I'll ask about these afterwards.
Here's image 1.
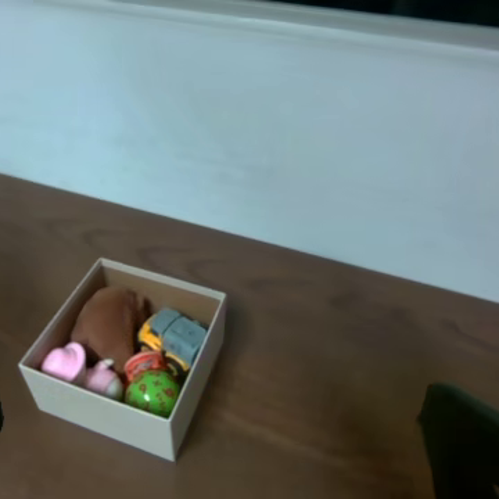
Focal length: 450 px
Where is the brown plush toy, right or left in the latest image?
Left

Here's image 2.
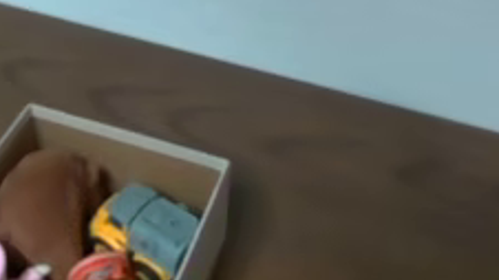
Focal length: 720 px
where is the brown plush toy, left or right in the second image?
Left

